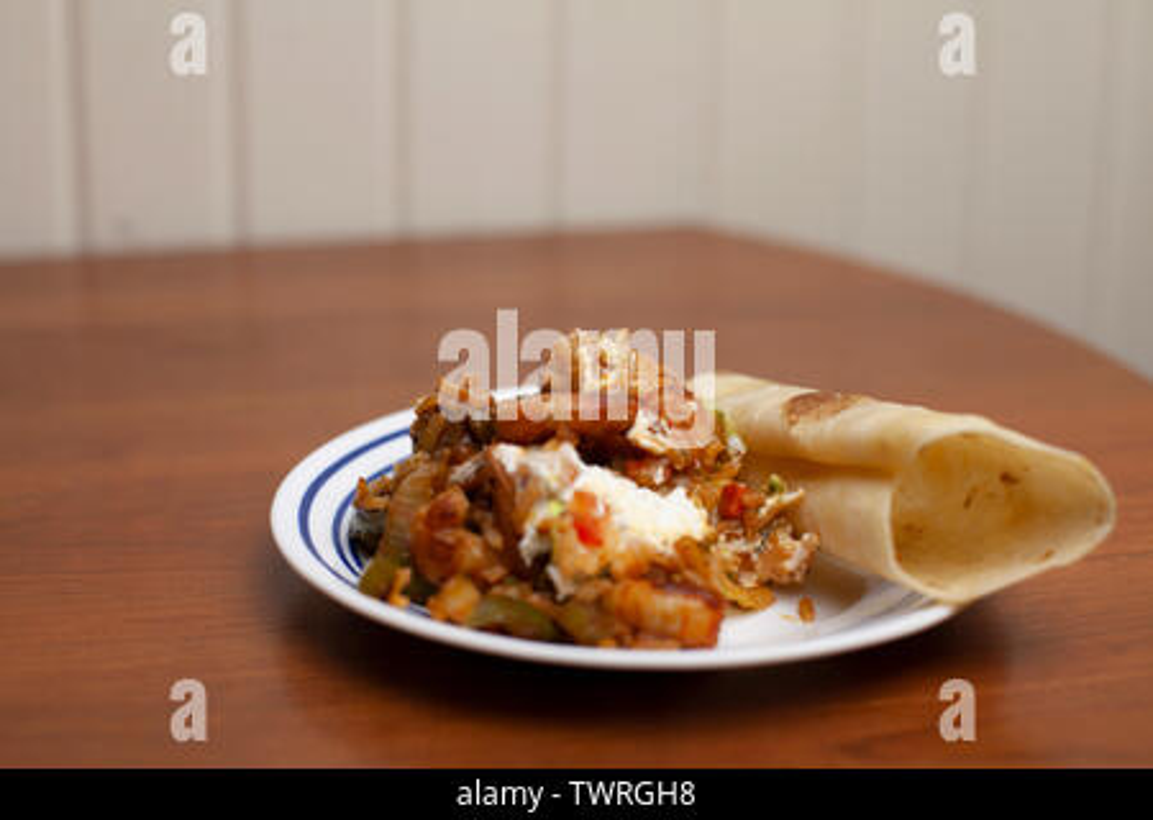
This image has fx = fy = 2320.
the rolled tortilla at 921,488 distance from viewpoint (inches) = 33.3
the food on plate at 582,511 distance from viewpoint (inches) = 30.8
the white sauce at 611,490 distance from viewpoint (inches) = 31.4
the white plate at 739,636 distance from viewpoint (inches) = 31.6
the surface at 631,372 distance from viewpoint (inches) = 33.9
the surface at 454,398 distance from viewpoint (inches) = 34.2
